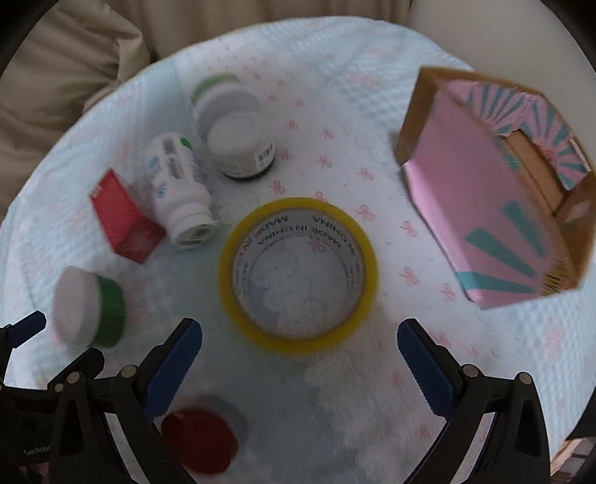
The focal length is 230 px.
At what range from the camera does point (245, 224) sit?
0.518 feet

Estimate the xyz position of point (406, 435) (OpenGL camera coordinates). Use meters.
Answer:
(0.082, -0.144, -0.113)

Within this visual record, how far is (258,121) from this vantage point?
0.172 m

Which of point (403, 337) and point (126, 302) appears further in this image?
point (126, 302)

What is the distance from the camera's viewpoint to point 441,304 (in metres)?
0.151

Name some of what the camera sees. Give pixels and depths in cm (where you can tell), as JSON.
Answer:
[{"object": "white-lidded jar", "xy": [241, 148], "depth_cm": 16.6}, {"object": "green-lidded jar", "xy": [218, 91], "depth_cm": 16.1}, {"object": "yellow tape roll", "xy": [298, 275], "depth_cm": 16.5}, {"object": "red cap", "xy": [198, 438]}]

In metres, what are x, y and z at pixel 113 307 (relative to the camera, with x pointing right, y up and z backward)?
(-0.153, -0.052, -0.141)

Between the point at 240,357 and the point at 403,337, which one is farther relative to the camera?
the point at 240,357

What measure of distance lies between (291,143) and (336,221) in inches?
3.89

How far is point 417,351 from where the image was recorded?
8.3cm

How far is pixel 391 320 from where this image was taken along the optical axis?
0.150 meters

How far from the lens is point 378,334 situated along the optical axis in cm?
14.7

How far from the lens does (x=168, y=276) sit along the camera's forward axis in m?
0.167

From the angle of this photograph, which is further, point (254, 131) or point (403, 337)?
point (254, 131)

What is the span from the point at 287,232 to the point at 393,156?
4.85 inches

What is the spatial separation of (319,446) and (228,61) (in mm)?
488

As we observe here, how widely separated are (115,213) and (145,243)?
4.2 centimetres

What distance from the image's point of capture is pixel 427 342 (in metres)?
0.080
